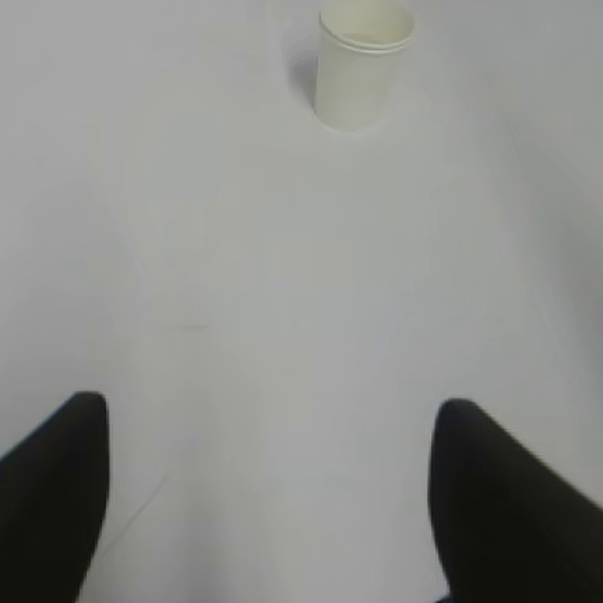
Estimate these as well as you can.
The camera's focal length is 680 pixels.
Question: is the paper cup at x=362, y=59 on the gripper's right side
Answer: yes

Question: Forward gap along the gripper's pointing direction between gripper tips and the paper cup at x=362, y=59 (inches)?
Answer: roughly 15.6 inches

Question: How far above or below the gripper's pointing line does the paper cup at x=362, y=59 sit in the in-hand camera (inches)?
Answer: up: 0.8 inches

